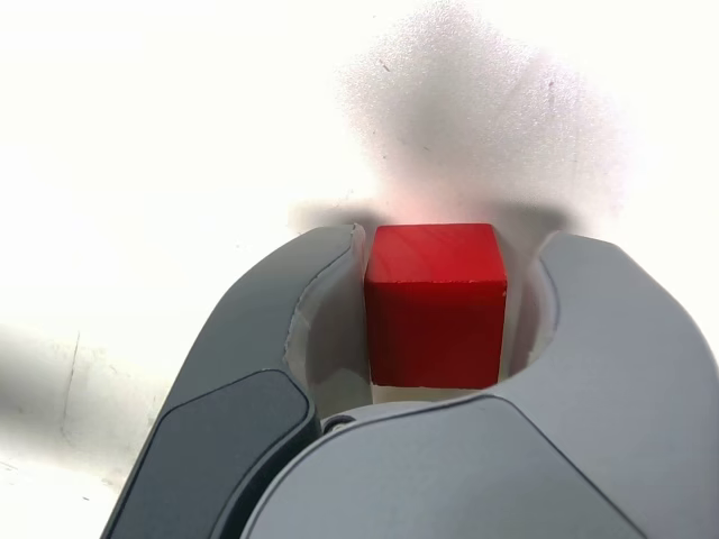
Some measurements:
What depth does the camera see the spot at (266, 202) at? Answer in centimetres. A rough figure will do.
16 centimetres.
How far from the camera would you say the spot at (607, 47) is? Answer in centimetres. A rough figure will do.
12 centimetres.
From the camera's point of view, which is nearer: the spot at (54, 440) or the spot at (85, 189)?
The spot at (85, 189).
Camera distance of the spot at (657, 217)? Answer in centimetres. A rough figure will do.
14 centimetres.
How much extra distance from the camera does the spot at (66, 186) have compared with the spot at (527, 208)? Answer in centimetres. A rough figure will do.
2 centimetres.
